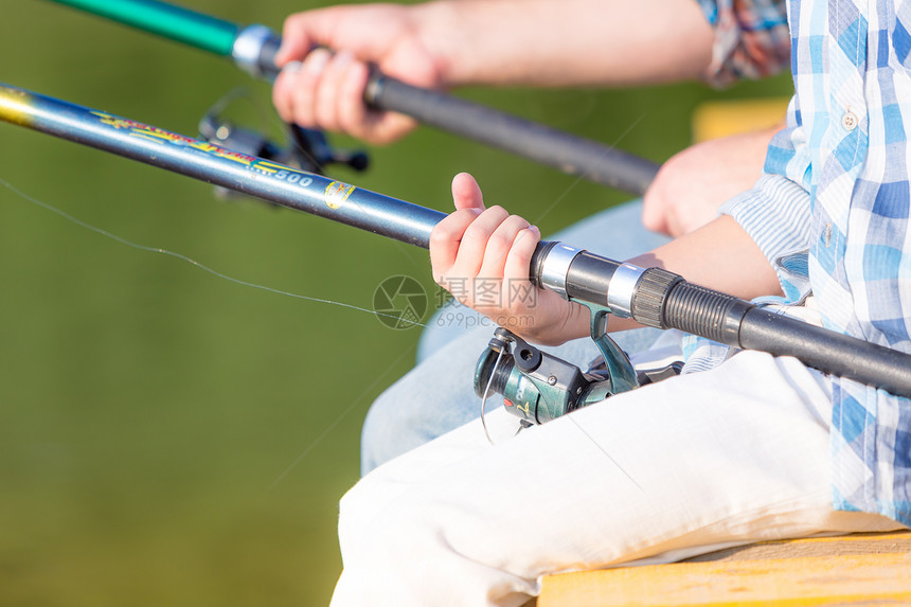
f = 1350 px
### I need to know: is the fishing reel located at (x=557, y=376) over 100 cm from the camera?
no

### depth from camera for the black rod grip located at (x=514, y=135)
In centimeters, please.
It's about 116.5 cm away.

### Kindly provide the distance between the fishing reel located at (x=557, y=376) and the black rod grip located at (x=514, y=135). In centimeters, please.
About 44.1 cm, straight-line.

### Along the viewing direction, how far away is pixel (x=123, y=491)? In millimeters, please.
It's 1578 mm away.

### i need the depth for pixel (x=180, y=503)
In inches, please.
About 61.0 in.

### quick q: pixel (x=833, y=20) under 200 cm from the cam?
yes

